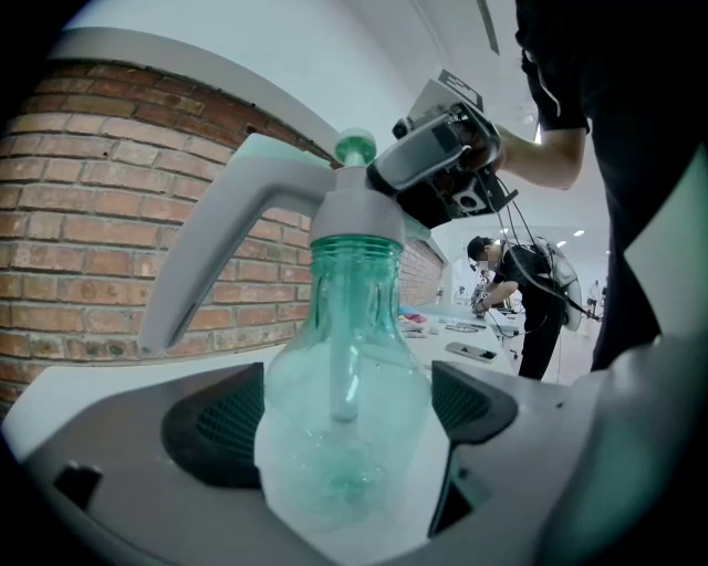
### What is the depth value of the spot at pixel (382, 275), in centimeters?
Looking through the camera, the spot at pixel (382, 275) is about 7.9 cm away.

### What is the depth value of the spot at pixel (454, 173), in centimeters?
Looking through the camera, the spot at pixel (454, 173) is about 13.2 cm away.

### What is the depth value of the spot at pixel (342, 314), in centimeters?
Looking through the camera, the spot at pixel (342, 314) is about 7.2 cm away.

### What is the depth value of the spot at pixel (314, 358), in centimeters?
Looking through the camera, the spot at pixel (314, 358) is about 6.8 cm away.

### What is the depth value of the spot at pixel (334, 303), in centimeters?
Looking through the camera, the spot at pixel (334, 303) is about 7.4 cm away.

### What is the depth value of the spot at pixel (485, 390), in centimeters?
Looking through the camera, the spot at pixel (485, 390) is about 4.5 cm away.

